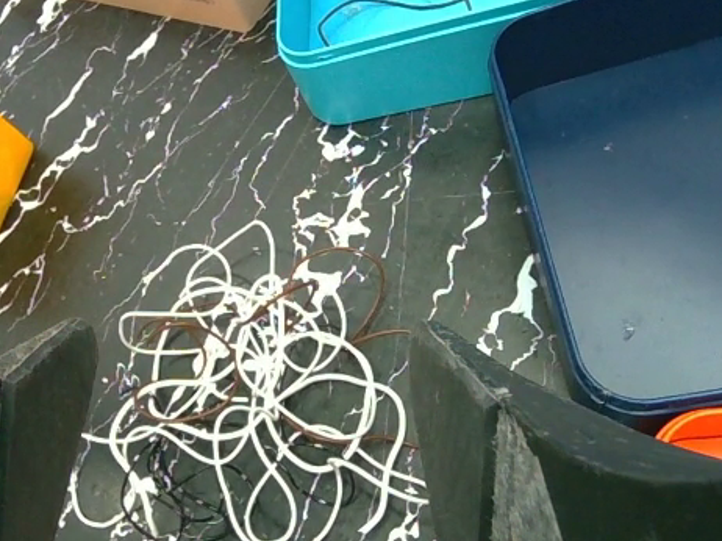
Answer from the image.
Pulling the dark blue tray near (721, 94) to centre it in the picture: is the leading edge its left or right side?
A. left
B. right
A
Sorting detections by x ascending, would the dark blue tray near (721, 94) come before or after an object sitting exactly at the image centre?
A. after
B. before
A
